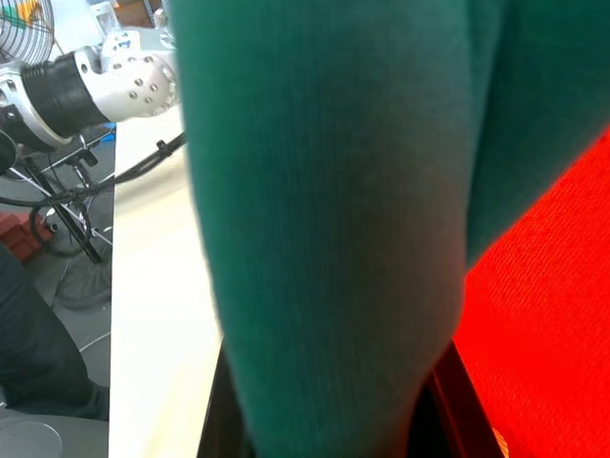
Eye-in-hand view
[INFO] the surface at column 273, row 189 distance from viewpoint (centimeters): 6
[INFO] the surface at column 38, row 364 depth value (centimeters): 64
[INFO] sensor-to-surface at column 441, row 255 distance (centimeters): 7
